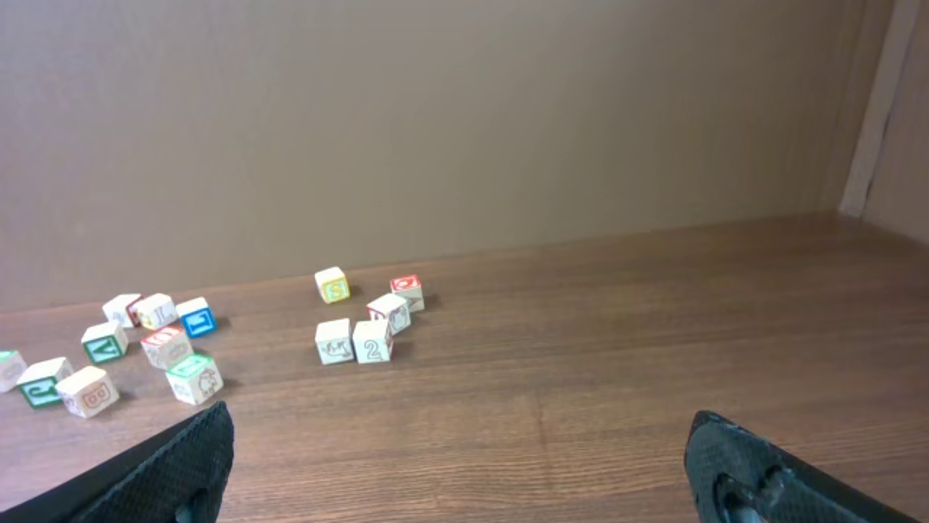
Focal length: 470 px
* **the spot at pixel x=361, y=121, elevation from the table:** 7.5 in
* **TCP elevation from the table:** 7.6 in
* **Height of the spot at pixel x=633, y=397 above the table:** 0.0 in
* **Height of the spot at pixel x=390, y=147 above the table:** 6.1 in
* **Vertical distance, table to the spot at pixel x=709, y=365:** 0.0 in
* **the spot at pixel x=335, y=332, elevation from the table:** 1.2 in
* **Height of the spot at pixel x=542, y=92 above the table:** 7.8 in
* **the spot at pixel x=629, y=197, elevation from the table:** 2.0 in
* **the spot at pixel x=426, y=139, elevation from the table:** 6.3 in
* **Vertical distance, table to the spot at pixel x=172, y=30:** 12.2 in
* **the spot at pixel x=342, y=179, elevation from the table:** 4.8 in
